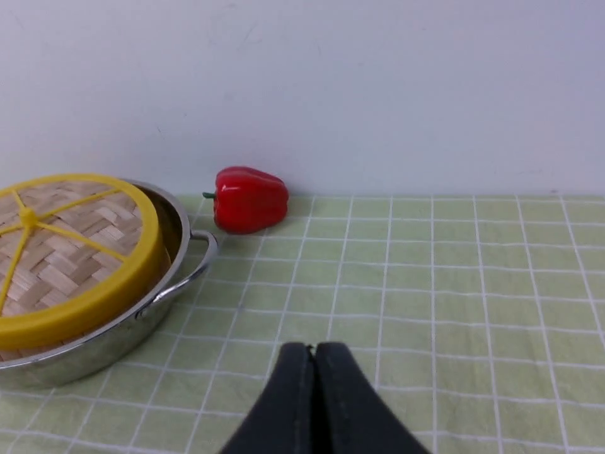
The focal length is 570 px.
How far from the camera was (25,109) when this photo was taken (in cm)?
71.6

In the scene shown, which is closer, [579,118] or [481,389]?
[481,389]

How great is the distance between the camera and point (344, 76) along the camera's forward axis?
2.048 ft

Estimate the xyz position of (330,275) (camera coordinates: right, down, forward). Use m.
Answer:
(0.030, 0.052, 0.605)

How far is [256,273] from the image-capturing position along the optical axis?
621 millimetres

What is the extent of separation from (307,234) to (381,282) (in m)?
0.118

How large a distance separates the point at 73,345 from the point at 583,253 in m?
0.498

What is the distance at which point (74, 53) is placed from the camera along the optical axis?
2.146 feet

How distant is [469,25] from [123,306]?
0.424 metres

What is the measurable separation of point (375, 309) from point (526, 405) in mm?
159

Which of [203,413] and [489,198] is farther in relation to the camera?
[489,198]

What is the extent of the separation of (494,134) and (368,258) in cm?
19.7

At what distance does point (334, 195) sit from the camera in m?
0.727

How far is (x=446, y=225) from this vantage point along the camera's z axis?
0.653 m

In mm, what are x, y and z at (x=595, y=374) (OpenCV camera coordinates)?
(242, 122, 477)

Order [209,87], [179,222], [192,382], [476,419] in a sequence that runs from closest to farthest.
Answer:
[476,419], [192,382], [179,222], [209,87]

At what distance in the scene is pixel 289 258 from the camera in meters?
0.636

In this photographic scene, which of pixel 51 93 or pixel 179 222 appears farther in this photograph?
pixel 51 93

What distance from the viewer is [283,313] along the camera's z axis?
0.569m

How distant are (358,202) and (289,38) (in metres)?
0.214

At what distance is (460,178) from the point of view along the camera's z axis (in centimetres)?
68.5

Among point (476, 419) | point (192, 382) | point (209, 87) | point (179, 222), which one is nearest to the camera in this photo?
point (476, 419)

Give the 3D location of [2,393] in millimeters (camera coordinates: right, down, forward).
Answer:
(-277, 153, 523)
